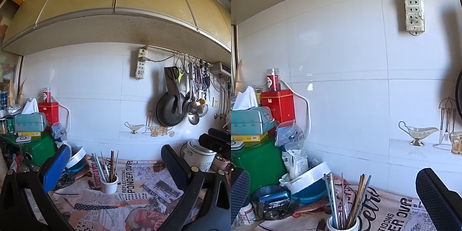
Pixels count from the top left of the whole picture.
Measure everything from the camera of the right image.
Tell me how far into the scene the surface at [305, 68] sits, measured from the camera.

78.0cm

does the surface at [446, 173] sit further than 30cm away from the lens
Return a boolean.

true

Find the depth of the surface at [432, 14].

49.7cm

I want to know how far the surface at [413, 90] is from the camera.

58.7cm

The surface at [399, 105] is how far from the camera?

62.2cm

Which is the more faraway one, the surface at [328, 7] or the surface at [398, 0]?

the surface at [328, 7]

distance from the surface at [398, 0] to the surface at [432, 14]?

11.6cm

